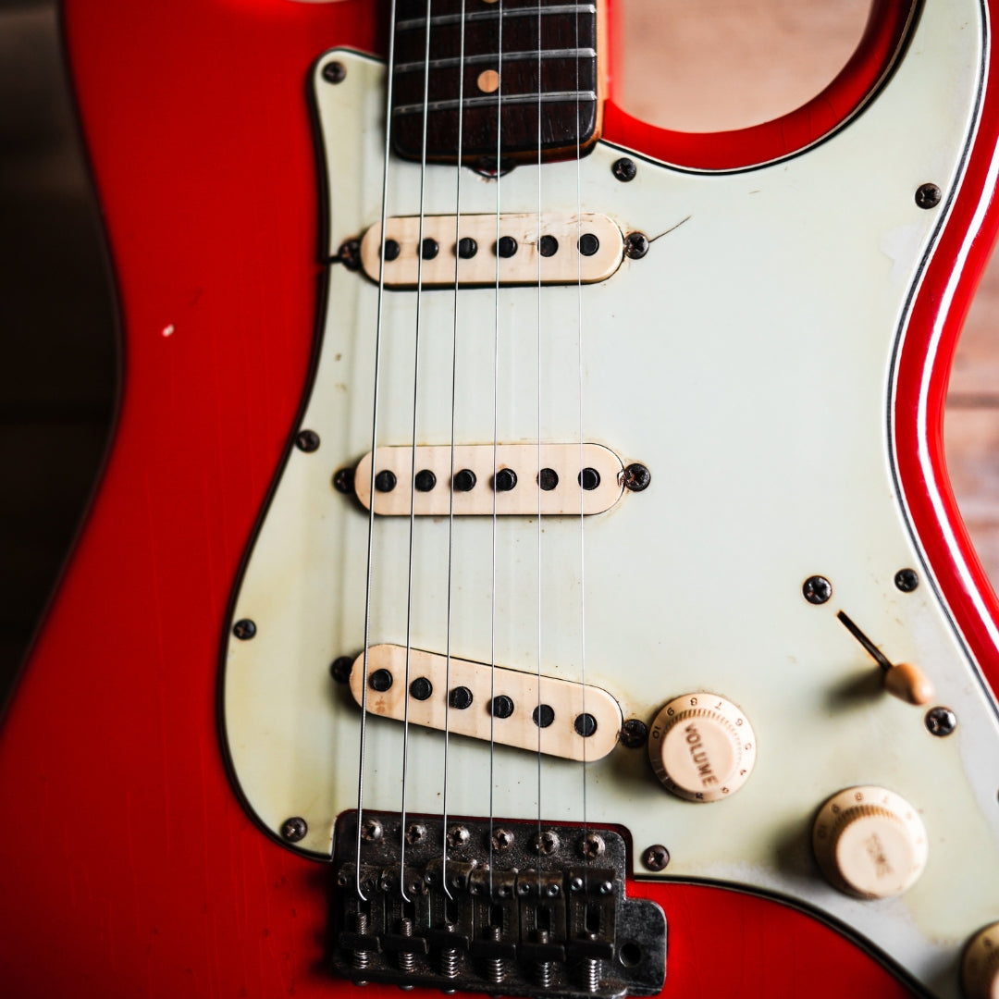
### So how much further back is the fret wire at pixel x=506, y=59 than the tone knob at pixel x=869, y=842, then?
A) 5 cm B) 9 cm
A

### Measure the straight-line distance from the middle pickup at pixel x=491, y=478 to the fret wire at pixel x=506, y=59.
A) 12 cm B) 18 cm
A

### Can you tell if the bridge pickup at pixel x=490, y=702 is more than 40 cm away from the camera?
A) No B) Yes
A

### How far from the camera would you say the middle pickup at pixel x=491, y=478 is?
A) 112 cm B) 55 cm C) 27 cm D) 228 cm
C

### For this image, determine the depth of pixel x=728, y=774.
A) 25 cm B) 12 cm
A

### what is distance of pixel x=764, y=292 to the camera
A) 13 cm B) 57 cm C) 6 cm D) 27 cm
D

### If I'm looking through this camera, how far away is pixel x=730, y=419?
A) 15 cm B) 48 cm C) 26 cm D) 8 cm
C

